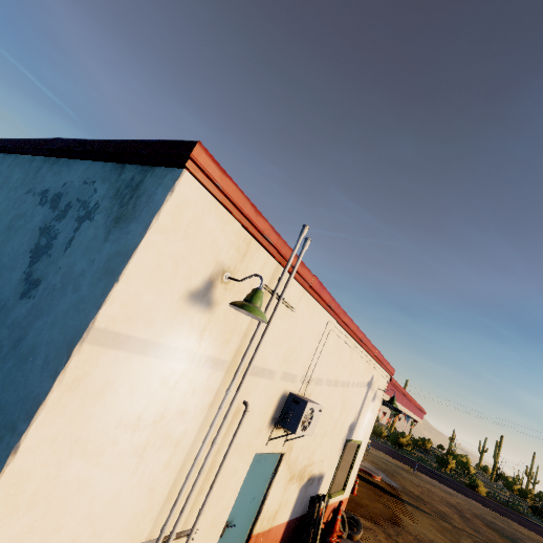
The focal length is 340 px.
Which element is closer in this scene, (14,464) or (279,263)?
(14,464)

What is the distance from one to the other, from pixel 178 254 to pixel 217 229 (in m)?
0.54

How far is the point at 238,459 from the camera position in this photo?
16.4ft

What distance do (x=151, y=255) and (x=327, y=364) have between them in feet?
16.1

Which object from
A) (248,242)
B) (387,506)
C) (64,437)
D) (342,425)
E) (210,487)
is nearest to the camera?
(64,437)

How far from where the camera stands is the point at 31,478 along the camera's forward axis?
266 cm

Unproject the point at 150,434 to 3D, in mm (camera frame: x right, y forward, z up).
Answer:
(-1248, 3520, -1684)

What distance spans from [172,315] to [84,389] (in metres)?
0.96

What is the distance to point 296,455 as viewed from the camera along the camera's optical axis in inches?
263

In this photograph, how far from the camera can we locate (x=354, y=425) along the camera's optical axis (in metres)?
9.52

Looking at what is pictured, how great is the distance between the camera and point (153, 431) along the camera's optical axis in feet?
11.6

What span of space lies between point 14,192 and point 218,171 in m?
3.53

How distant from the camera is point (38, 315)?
316 centimetres

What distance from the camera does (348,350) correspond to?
7.72 m

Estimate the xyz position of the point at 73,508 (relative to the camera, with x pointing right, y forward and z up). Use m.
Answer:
(-1.73, 3.02, -2.09)

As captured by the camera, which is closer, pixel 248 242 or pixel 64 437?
pixel 64 437

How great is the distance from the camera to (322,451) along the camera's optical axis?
25.7 ft

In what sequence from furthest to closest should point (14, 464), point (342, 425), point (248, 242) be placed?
point (342, 425)
point (248, 242)
point (14, 464)

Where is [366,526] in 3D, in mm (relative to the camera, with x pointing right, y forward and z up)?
(3180, 11323, -8528)

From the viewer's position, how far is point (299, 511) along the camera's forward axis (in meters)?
7.52

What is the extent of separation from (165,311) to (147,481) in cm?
190

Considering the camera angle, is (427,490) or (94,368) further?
(427,490)

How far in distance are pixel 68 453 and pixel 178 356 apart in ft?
3.89
